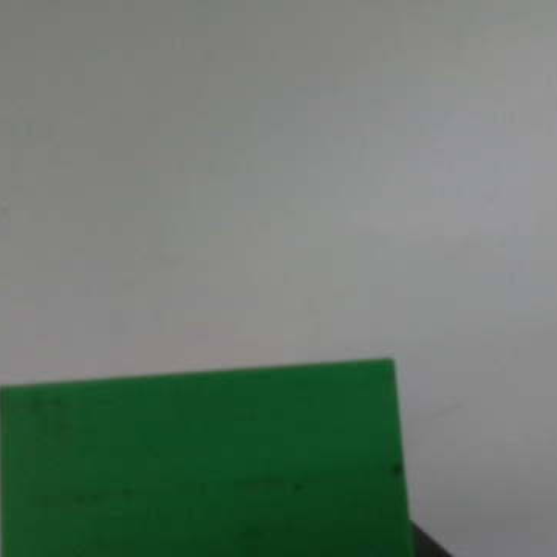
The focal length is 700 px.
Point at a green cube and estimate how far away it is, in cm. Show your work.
Pixel: (200, 461)
Edges: (0, 465), (403, 457)
Span in pixels = √((403 - 0)² + (465 - 457)²) = 403 px
Real span ≈ 4.9 cm
Depth = focal length · real span / span in pixels = 700 · 4.9 / 403 = 8.5 cm
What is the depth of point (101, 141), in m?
0.173
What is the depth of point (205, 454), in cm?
8.4
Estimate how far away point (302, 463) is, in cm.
8.4
